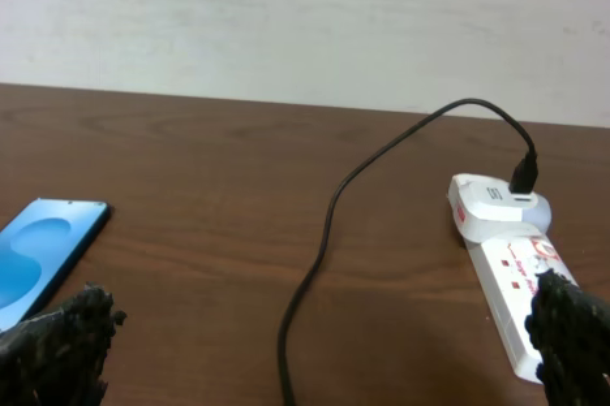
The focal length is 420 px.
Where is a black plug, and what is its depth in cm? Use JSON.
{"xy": [525, 173], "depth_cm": 32.6}
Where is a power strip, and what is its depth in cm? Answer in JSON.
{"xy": [502, 219], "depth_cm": 32.1}
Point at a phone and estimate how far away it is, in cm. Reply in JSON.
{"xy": [4, 284], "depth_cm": 29.8}
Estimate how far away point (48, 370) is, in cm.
7.4
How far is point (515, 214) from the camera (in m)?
0.321
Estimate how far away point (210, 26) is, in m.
0.569
